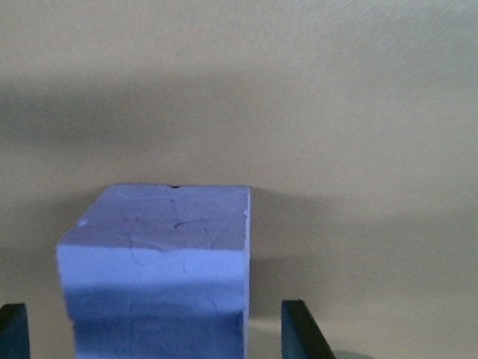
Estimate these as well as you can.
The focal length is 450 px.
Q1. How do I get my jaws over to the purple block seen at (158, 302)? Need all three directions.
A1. right: 0.002 m, then up: 0.014 m, then back: 0.024 m

